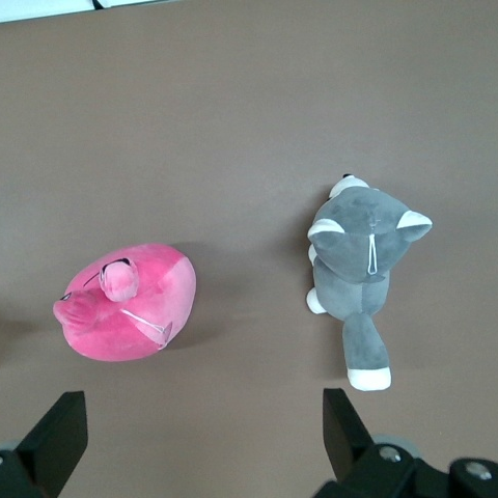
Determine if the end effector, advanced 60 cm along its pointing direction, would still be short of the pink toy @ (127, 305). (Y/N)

N

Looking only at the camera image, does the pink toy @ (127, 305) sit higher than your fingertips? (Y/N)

Y

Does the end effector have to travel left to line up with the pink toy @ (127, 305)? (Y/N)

Y

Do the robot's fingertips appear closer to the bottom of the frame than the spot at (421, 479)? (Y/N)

N

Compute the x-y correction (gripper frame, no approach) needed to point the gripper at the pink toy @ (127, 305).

left 10.8 cm; down 3.9 cm

